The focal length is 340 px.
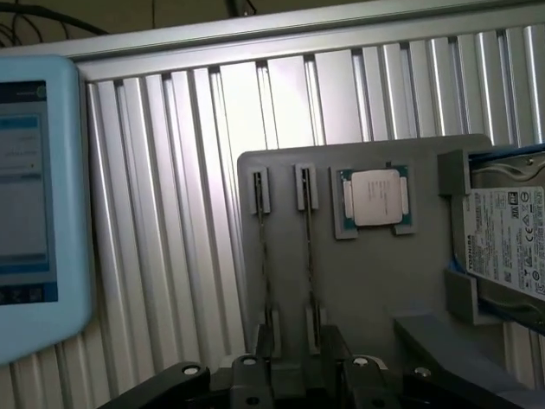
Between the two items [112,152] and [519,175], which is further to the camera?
[112,152]

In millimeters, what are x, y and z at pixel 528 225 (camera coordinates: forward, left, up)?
(189, -143, -12)

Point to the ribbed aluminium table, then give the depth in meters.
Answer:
(185,213), 0.288 meters

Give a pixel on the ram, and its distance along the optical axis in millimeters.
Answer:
(309, 256), 274 millimeters

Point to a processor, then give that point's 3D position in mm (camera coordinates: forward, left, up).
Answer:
(375, 196), at (262, -79, 6)

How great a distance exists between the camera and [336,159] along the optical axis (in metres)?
0.28

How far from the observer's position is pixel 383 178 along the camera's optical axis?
262mm

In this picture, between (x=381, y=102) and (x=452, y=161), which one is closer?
(x=452, y=161)

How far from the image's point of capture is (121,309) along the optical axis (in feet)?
0.94

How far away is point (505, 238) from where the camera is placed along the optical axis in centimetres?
20.8

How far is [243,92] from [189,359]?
23.1cm

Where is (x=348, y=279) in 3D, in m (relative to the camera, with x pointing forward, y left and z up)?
(0.276, -0.061, -0.061)

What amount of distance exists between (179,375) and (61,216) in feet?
0.70

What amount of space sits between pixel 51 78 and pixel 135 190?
0.338 ft

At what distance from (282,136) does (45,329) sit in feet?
0.77

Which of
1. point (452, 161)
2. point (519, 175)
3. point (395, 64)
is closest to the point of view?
point (519, 175)

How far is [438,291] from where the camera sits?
27.6cm

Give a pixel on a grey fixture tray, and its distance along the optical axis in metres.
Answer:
(375, 282), 0.276 metres

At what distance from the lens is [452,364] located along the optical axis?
19.1 centimetres

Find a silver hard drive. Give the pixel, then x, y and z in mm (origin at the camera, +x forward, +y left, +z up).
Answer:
(509, 239), at (204, -144, -21)

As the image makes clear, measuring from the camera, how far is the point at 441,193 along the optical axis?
0.27 m

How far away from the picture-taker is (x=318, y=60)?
28.4 cm

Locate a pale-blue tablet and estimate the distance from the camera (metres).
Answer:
(34, 204), 0.253 metres
